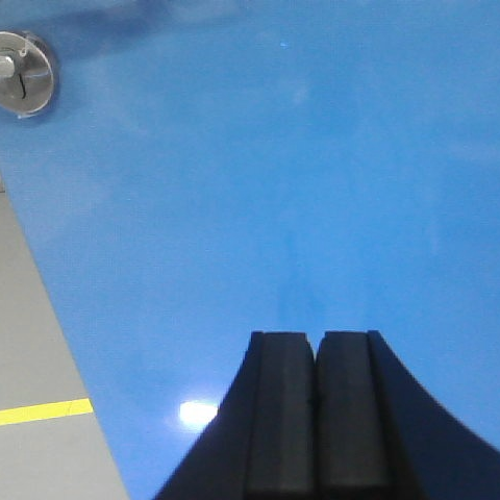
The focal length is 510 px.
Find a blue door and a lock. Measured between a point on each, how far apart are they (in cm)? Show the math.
Blue door: pixel (376, 177), depth ≈ 38.9 cm
Lock: pixel (21, 76), depth ≈ 34.1 cm
Offset across the image ≈ 24.7 cm
Depth offset = 38.9 - 34.1 = 4.8 cm
Straight-line distance = √(offset across the image² + depth offset²) = √(24.7² + 4.8²) = 25.2 cm
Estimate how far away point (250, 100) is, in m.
0.36
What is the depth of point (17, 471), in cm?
120.6
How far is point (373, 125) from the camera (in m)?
0.37
